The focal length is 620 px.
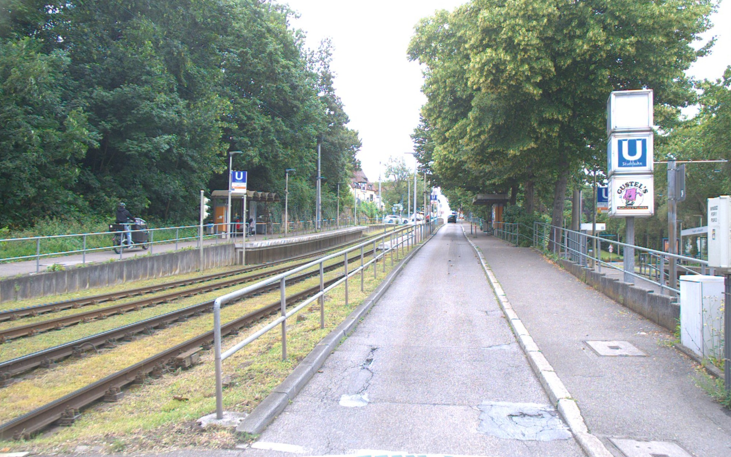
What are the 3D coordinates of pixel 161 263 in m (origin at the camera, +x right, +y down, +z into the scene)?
(-7.26, 1.19, 22.26)

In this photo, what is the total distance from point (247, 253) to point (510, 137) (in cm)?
1472

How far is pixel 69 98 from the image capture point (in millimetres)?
27109

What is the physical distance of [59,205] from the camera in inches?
952

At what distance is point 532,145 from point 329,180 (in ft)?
143

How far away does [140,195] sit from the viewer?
30.5 meters

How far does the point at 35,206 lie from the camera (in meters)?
24.1

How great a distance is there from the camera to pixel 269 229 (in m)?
44.8

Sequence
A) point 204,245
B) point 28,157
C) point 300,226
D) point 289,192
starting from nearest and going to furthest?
point 28,157
point 204,245
point 289,192
point 300,226

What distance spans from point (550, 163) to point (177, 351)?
49.9 feet

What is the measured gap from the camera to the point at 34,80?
21846 millimetres

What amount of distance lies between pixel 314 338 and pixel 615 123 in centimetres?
786

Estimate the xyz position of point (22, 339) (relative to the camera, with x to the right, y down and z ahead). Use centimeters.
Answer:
(-568, 175, 1039)

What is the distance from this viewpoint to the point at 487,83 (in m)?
17.5

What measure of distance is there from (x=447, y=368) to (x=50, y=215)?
2319cm

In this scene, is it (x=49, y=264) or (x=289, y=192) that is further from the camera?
(x=289, y=192)

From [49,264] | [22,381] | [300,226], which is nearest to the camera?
[22,381]

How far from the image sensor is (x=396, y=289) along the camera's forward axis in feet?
45.4

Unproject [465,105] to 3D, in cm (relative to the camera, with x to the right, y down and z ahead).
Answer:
(343, -405, 2141)

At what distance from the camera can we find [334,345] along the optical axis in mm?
7558

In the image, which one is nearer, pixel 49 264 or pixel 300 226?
pixel 49 264

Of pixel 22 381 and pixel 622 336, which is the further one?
pixel 622 336

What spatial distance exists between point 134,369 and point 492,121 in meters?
14.3
